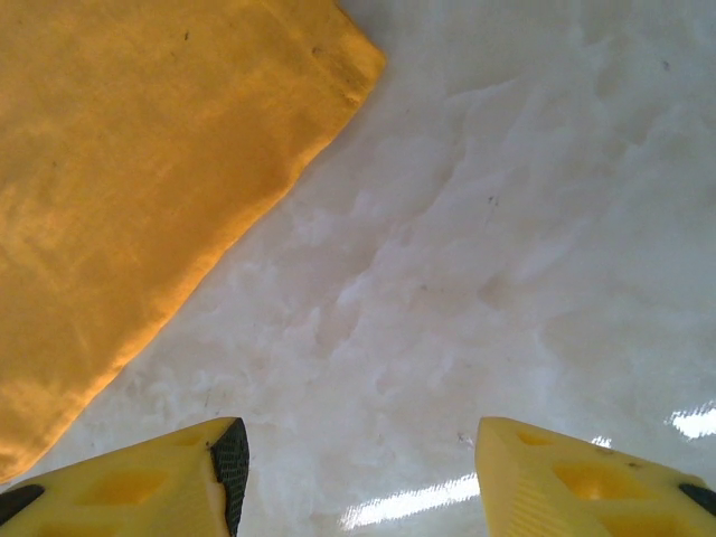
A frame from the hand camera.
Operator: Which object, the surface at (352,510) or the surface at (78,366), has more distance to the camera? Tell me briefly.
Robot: The surface at (78,366) is further away.
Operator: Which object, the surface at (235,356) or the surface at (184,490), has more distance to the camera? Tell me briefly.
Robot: The surface at (235,356) is further away.
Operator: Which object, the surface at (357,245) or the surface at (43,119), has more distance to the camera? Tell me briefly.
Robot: The surface at (43,119) is further away.
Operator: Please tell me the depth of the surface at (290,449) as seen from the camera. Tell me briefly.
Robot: About 19.3 cm.
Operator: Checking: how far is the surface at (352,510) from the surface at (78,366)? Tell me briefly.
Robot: Somewhere around 16.1 cm.
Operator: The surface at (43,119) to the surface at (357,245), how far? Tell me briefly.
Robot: That's roughly 17.6 cm.
